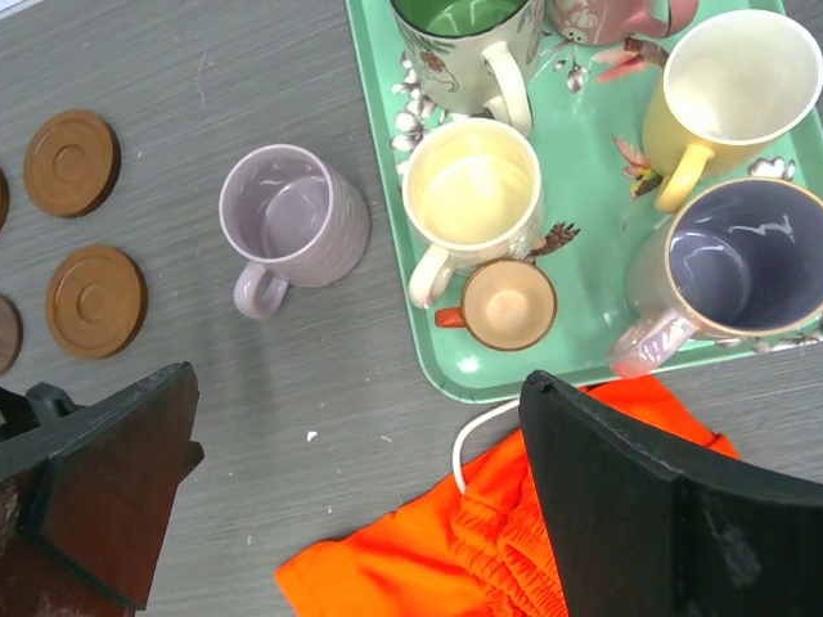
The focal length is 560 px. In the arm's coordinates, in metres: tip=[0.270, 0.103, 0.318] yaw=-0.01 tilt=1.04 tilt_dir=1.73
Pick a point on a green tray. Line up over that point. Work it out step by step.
Green tray: at (587, 116)
Spot straight below the gripper: (466, 390)
Offset right in the image: about 0.100 m
Offset up in the image: about 0.212 m
Image right, in the arm's axes = (cos(yaw), sin(yaw)) = (cos(-0.01), sin(-0.01)) = (1.000, -0.010)
Image up, in the arm's axes = (-sin(yaw), cos(yaw)) = (0.010, 1.000)
Move = offset right * image right + offset up * image up = 0.100 * (1.000, -0.010) + 0.212 * (0.010, 1.000) = (0.102, 0.211) m
Goal = tip + move = (0.270, 0.103) + (0.102, 0.211) = (0.372, 0.314) m
Distance to move = sqrt(0.102^2 + 0.211^2) = 0.234 m
Lined up before moving (within 0.02 m)? 0.234 >= 0.02, so no
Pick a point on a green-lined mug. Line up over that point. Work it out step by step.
Green-lined mug: at (470, 37)
Spot straight below the gripper: (466, 390)
Offset right in the image: about 0.020 m
Offset up in the image: about 0.220 m
Image right, in the arm's axes = (cos(yaw), sin(yaw)) = (cos(-0.01), sin(-0.01)) = (1.000, -0.010)
Image up, in the arm's axes = (-sin(yaw), cos(yaw)) = (0.010, 1.000)
Move = offset right * image right + offset up * image up = 0.020 * (1.000, -0.010) + 0.220 * (0.010, 1.000) = (0.022, 0.220) m
Goal = tip + move = (0.270, 0.103) + (0.022, 0.220) = (0.292, 0.323) m
Distance to move = sqrt(0.022^2 + 0.220^2) = 0.221 m
Lined up before moving (within 0.02 m)? 0.221 >= 0.02, so no
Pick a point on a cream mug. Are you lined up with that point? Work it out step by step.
Cream mug: at (742, 77)
Spot straight below the gripper: (466, 390)
Offset right in the image: about 0.185 m
Offset up in the image: about 0.194 m
Image right, in the arm's axes = (cos(yaw), sin(yaw)) = (cos(-0.01), sin(-0.01)) = (1.000, -0.010)
Image up, in the arm's axes = (-sin(yaw), cos(yaw)) = (0.010, 1.000)
Move = offset right * image right + offset up * image up = 0.185 * (1.000, -0.010) + 0.194 * (0.010, 1.000) = (0.187, 0.192) m
Goal = tip + move = (0.270, 0.103) + (0.187, 0.192) = (0.457, 0.295) m
Distance to move = sqrt(0.187^2 + 0.192^2) = 0.268 m
Lined up (within 0.02 m)? 0.268 >= 0.02, so no
